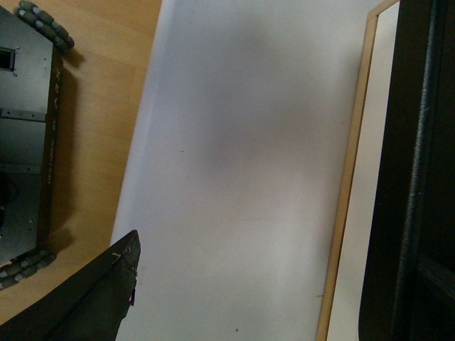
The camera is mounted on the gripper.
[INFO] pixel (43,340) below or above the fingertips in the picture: below
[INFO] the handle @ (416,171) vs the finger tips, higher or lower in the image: higher
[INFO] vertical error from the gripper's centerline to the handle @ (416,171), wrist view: up: 2.8 cm
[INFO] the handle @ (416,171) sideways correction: right: 4.9 cm
